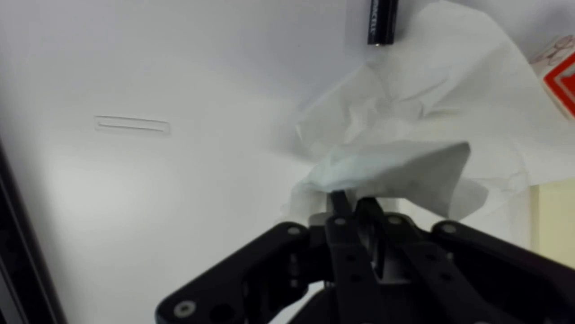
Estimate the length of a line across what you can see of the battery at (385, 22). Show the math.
Real span ≈ 1.4 cm
Edge pixels: (369, 21), (395, 24)
Span in the image = √((395 − 369)² + (24 − 21)²) = 26 px
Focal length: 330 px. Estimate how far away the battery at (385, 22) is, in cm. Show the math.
Depth = focal length × real span / span in the image = 330 × 1.4 / 26 = 17.8 cm
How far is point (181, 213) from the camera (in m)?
0.253
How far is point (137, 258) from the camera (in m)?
0.277
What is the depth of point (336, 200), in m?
0.149
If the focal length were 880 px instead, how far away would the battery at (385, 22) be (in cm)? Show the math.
Depth = focal length × real span / span in the image = 880 × 1.4 / 26 = 47.4 cm
